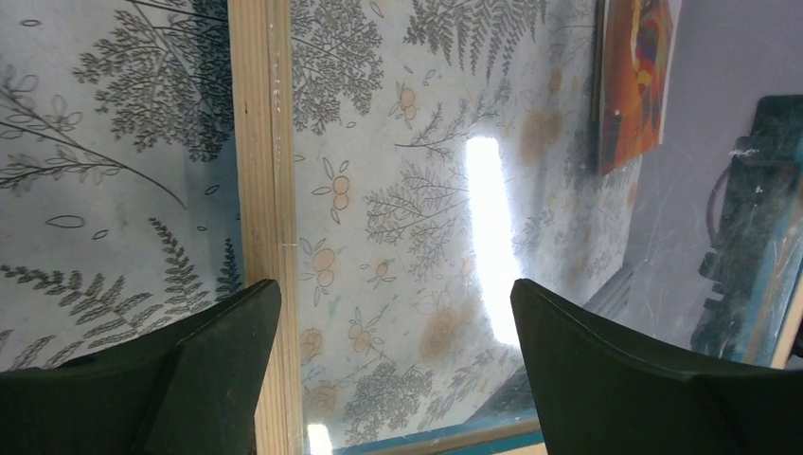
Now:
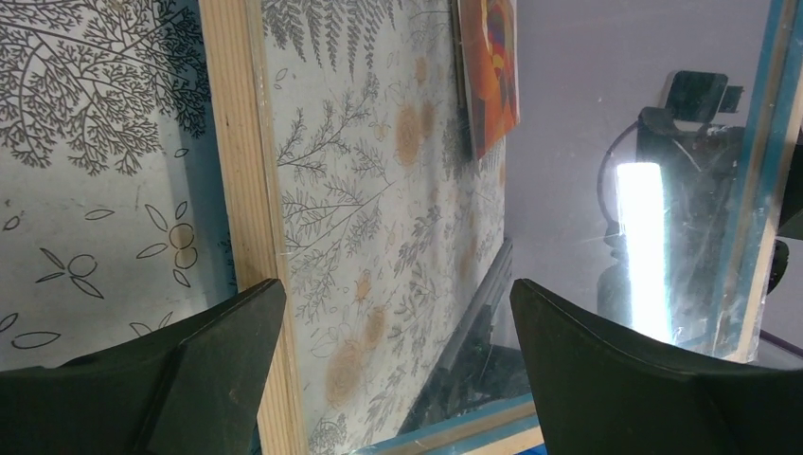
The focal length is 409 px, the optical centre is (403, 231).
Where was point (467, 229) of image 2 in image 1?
[580, 242]
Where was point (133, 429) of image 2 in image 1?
on the gripper
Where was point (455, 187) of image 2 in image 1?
[573, 196]
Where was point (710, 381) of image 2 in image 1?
on the gripper
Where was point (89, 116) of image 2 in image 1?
[303, 92]
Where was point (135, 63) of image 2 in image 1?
[335, 59]
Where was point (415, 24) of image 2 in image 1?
[555, 37]
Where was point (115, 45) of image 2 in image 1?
[325, 46]
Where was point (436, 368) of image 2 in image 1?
[524, 367]
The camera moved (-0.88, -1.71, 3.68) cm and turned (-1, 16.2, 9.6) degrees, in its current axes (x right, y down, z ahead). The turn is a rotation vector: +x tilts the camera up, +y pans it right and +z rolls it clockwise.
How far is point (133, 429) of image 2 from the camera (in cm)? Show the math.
Same point in image 1: it moves with the camera, so can't triangulate
Depth by eye ≈ 6.6 cm
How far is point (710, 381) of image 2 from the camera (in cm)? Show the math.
Same point in image 1: it moves with the camera, so can't triangulate
Depth by eye ≈ 5.3 cm
